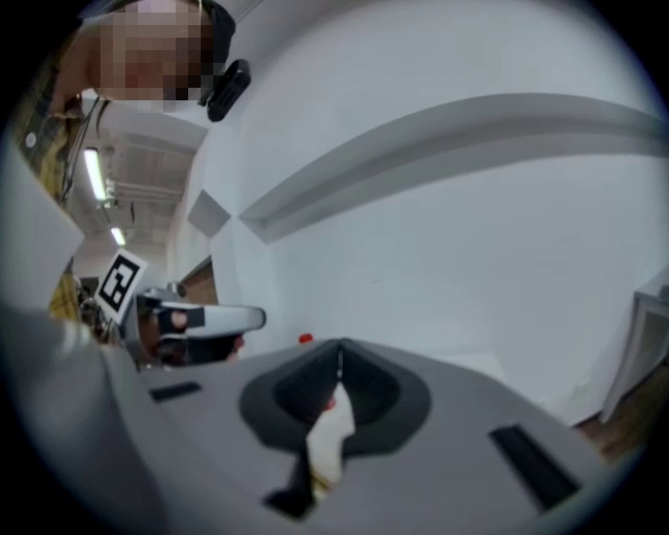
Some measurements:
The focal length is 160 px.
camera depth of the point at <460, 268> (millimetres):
413
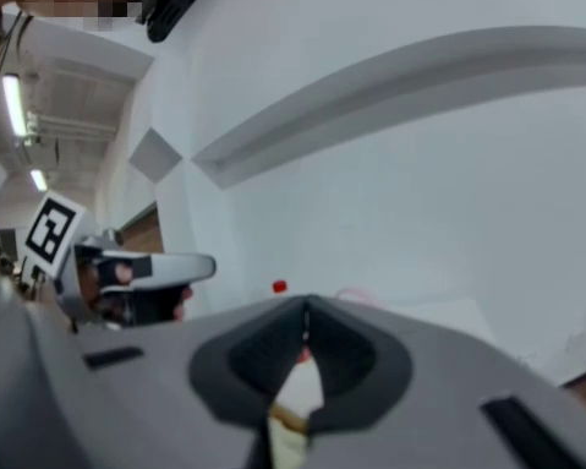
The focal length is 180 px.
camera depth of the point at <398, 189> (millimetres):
501
